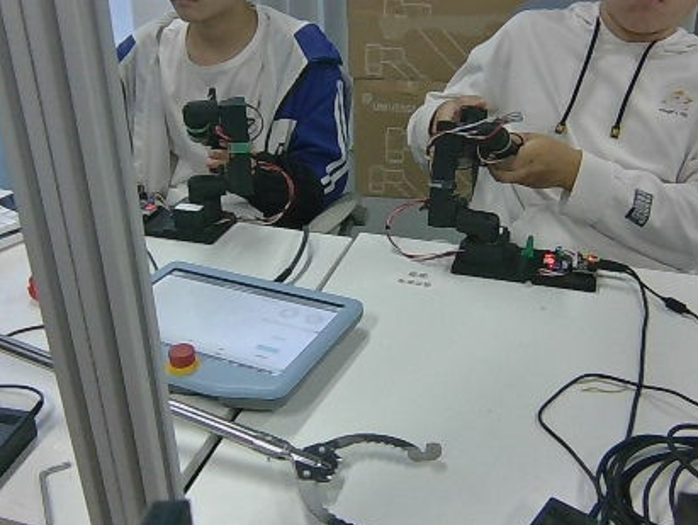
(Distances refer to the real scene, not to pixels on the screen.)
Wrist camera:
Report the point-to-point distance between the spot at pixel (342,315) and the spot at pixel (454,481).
~0.265 m
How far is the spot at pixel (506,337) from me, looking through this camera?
0.963 m, roughly.
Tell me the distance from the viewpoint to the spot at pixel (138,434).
The camera is 0.493 m from the spot at pixel (138,434).
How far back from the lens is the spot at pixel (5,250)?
It's roughly 1.183 m from the lens.
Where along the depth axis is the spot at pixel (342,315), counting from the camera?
Somewhere near 0.951 m.
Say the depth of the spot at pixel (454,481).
Somewhere near 0.759 m.
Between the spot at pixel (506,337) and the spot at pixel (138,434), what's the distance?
Roughly 0.570 m in a straight line.
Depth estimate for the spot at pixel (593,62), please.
The spot at pixel (593,62) sits about 1.315 m away.
